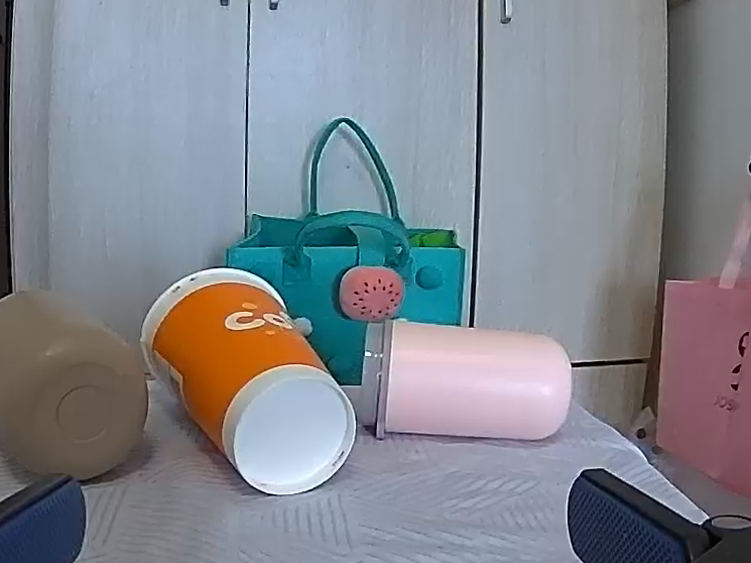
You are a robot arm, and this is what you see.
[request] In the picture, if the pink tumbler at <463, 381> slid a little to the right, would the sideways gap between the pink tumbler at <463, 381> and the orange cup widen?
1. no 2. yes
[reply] 2. yes
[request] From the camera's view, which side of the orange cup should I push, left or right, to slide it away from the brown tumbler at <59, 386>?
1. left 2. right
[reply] 1. left
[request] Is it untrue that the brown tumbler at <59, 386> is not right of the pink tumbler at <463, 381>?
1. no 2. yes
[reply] 1. no
